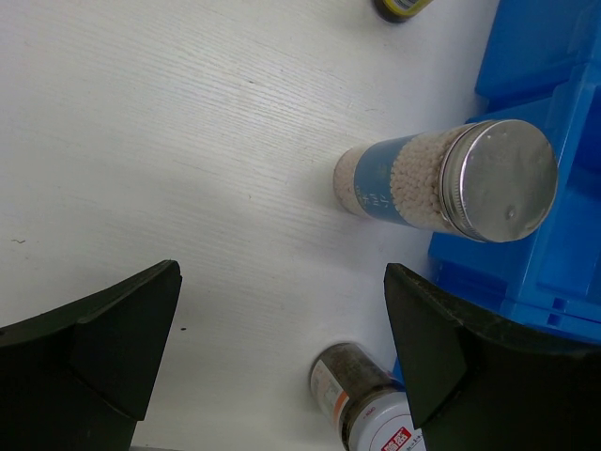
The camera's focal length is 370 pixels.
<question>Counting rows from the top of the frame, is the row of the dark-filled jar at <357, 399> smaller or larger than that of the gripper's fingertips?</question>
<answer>larger</answer>
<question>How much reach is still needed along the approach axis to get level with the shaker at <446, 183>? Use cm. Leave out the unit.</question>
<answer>4.3</answer>
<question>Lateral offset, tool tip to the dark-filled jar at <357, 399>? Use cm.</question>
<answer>right 4.8</answer>
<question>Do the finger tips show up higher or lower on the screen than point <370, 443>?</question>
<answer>higher</answer>
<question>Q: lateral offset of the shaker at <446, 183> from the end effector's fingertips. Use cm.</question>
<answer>right 7.6</answer>
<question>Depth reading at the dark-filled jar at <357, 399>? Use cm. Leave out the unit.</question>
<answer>24.6</answer>
